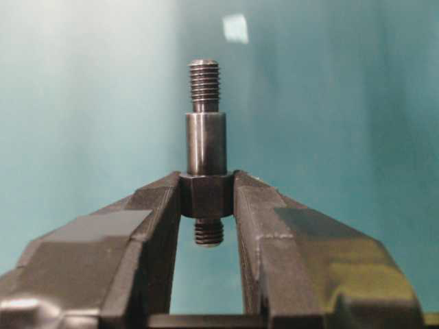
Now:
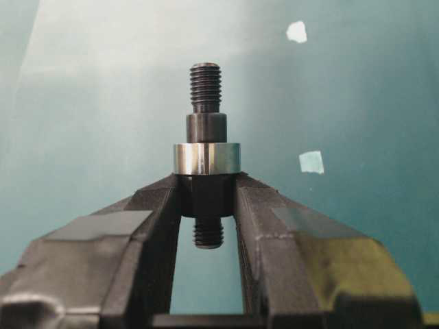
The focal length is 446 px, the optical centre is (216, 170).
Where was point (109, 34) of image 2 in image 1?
out of view
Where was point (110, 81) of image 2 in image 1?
out of view
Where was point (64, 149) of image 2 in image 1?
out of view
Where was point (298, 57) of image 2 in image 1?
out of view
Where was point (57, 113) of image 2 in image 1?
out of view
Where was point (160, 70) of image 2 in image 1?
out of view
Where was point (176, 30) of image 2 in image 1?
out of view
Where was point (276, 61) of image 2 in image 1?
out of view
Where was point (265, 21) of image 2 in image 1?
out of view
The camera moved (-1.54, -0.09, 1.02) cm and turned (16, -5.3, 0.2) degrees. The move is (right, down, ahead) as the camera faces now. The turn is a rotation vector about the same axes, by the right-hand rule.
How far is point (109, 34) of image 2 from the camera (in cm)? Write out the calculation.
In image 1: out of view, so can't triangulate
Depth by eye: about 29.7 cm
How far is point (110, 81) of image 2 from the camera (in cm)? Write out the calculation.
In image 1: out of view, so can't triangulate
Depth by eye: about 28.0 cm
